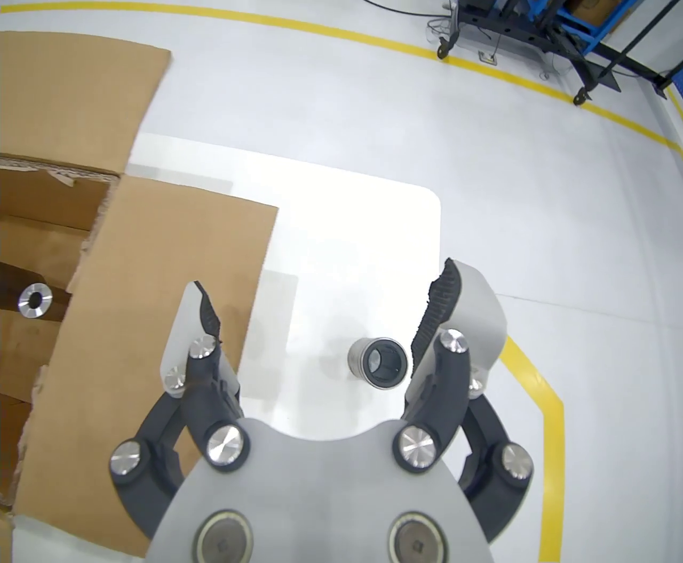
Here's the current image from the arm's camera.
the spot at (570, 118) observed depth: 145 centimetres.
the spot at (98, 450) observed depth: 14 centimetres.
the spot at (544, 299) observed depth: 103 centimetres.
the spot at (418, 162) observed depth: 118 centimetres.
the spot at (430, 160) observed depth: 120 centimetres.
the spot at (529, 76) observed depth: 152 centimetres.
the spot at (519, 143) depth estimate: 132 centimetres.
